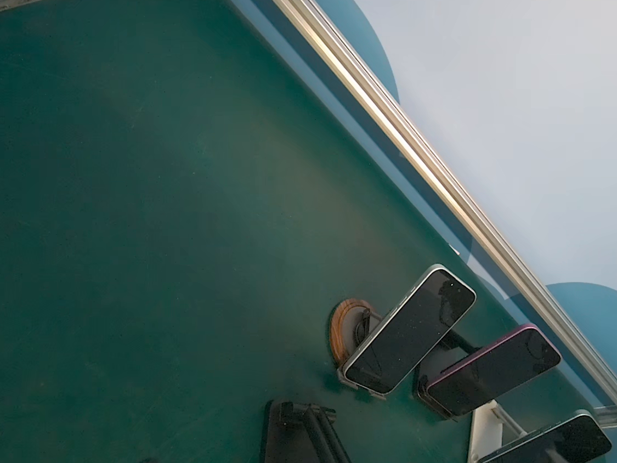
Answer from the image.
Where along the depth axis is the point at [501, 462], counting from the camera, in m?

0.408 meters

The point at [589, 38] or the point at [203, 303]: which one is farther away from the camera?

the point at [589, 38]

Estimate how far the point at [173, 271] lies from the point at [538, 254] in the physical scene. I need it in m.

0.561 meters

